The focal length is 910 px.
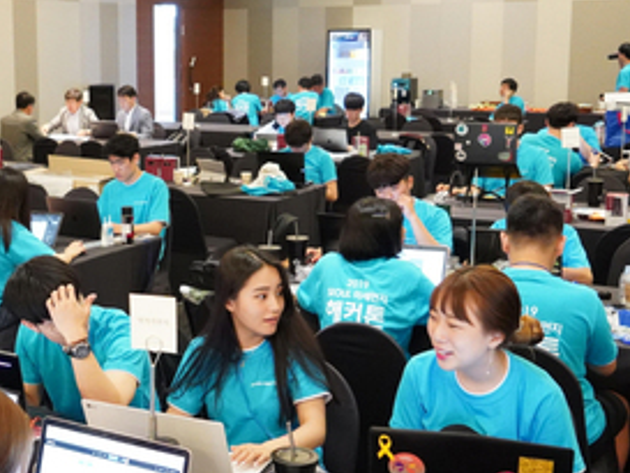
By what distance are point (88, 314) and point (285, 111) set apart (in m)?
7.15

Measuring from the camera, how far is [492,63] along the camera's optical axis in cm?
1514

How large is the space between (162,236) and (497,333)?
3709mm

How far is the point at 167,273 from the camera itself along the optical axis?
22.2 ft

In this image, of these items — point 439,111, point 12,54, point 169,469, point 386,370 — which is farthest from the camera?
point 439,111

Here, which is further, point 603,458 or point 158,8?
point 158,8

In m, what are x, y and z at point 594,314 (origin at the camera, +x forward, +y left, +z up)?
(3.39, -0.94, -0.27)

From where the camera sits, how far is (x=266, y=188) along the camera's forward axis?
23.7ft

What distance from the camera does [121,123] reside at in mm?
10958

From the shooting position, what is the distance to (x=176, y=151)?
33.5 feet

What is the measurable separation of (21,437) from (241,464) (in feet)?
3.45

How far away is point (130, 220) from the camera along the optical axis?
5.58 metres

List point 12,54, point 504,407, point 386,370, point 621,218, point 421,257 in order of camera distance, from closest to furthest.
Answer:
point 504,407
point 386,370
point 421,257
point 621,218
point 12,54

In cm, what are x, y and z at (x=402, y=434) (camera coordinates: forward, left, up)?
(204, -18, -42)

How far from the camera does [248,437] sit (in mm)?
2802

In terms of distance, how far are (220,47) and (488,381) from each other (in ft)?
47.6

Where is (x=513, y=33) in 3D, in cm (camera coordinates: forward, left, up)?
(1500, -304, 320)

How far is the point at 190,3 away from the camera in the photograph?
598 inches

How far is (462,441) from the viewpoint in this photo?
201cm

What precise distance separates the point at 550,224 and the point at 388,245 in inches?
23.2

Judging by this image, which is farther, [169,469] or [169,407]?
[169,407]

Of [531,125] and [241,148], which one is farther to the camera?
[531,125]

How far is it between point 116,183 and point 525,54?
10516mm
